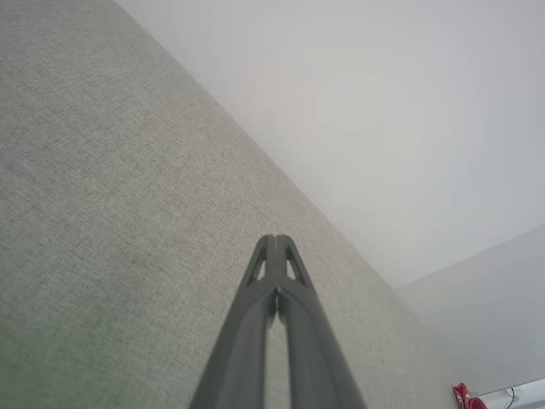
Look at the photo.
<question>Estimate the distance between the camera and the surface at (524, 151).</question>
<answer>55.2 cm</answer>
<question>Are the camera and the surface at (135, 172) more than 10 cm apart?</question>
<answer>Yep</answer>
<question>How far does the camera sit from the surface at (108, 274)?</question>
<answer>15.9 cm</answer>
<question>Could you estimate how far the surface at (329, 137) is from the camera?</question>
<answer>59.4 cm</answer>
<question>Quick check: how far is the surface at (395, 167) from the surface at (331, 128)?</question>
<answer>17.4 cm</answer>
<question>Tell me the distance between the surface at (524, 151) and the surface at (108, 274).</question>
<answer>75.1 cm</answer>
